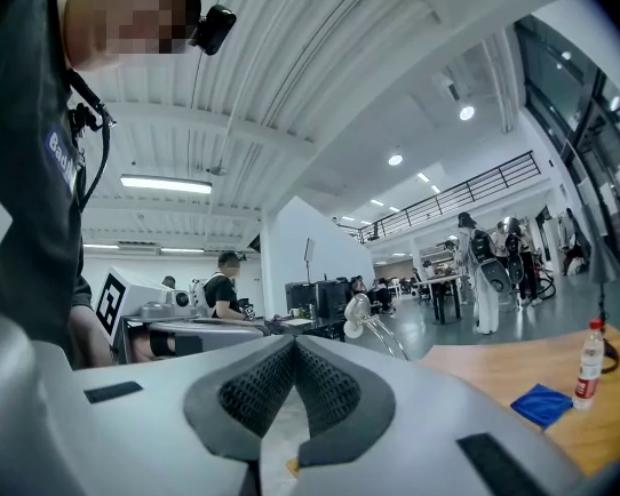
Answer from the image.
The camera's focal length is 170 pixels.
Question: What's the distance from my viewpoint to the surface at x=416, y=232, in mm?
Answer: Looks like 5158 mm.

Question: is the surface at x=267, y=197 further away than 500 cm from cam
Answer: No.

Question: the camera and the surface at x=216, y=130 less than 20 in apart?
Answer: No.

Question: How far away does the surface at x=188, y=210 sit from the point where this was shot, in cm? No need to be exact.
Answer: Estimated at 280 cm.

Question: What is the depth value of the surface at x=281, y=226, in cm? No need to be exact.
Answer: Approximately 354 cm.

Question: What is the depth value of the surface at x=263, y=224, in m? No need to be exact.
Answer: Its depth is about 3.36 m.

